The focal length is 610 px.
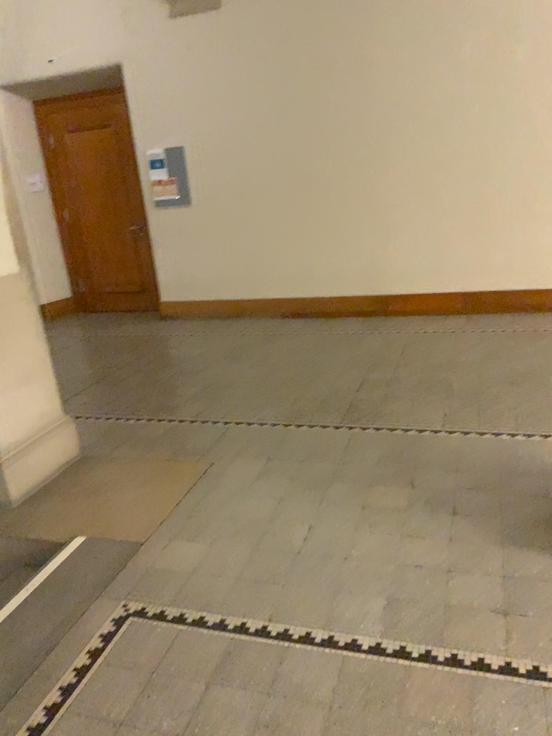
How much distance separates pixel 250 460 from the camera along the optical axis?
11.3 feet

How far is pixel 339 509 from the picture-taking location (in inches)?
112

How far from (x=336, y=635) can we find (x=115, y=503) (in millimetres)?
1459

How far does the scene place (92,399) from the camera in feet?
15.1

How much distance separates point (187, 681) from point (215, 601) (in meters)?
0.38

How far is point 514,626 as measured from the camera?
6.70 feet

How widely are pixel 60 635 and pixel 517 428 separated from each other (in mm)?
2561

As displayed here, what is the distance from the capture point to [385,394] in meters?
4.13

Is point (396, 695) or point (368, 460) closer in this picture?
point (396, 695)

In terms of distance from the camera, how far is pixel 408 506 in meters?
2.81

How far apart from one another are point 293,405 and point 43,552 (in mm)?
1861

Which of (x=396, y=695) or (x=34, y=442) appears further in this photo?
(x=34, y=442)

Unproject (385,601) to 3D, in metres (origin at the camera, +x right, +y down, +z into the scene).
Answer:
(0.40, 0.88, 2.22)

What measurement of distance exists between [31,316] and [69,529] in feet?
3.85

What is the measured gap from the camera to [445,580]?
2297 millimetres

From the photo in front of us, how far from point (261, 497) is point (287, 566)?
59 cm

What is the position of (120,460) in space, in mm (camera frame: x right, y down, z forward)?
(-910, 591, 3604)

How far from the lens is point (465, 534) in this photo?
8.38ft

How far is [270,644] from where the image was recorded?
207 cm

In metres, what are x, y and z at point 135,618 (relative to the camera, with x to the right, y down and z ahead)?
(-0.52, 0.96, 2.26)
